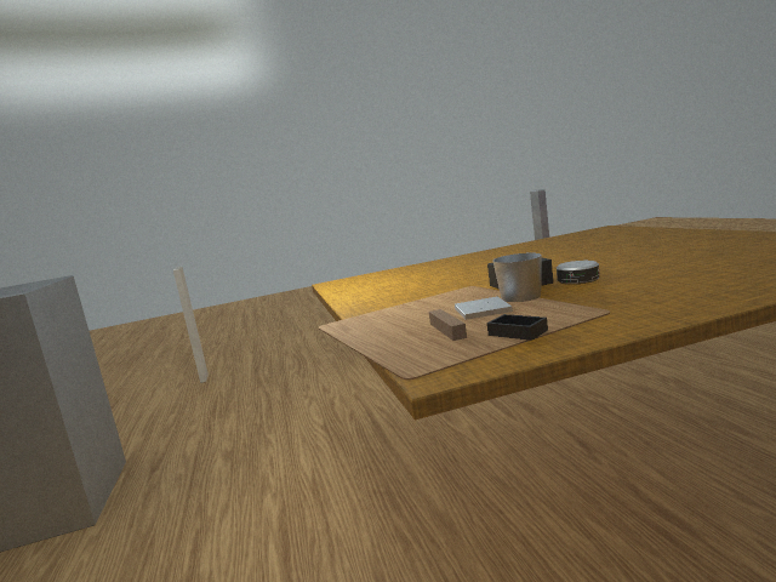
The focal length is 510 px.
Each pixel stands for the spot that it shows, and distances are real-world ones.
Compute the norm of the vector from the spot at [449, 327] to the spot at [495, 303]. Roughly 174 mm
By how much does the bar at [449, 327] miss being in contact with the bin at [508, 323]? Roughly 33 mm
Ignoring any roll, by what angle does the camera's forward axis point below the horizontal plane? Roughly 11 degrees
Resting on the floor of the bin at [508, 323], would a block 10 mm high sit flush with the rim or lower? Yes
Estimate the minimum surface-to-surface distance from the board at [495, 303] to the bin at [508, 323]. Roughly 79 mm
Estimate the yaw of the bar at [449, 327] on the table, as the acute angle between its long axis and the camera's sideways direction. Roughly 77 degrees
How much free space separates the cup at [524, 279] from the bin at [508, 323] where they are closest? Roughly 151 mm
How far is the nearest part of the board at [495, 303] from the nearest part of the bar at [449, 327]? Roughly 37 mm
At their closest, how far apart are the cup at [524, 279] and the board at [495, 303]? Roughly 8 mm
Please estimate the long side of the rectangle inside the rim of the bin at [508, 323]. Roughly 68 mm
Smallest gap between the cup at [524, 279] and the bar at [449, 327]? Roughly 149 mm
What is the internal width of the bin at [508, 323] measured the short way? Roughly 41 mm
